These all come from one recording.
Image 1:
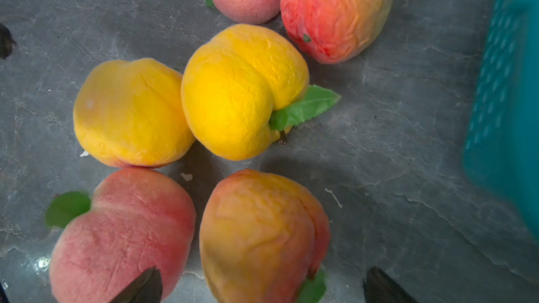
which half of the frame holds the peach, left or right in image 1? left
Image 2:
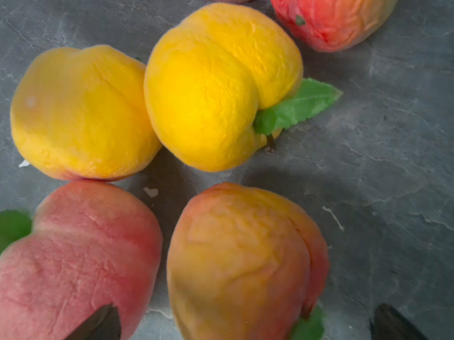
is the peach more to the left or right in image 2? left
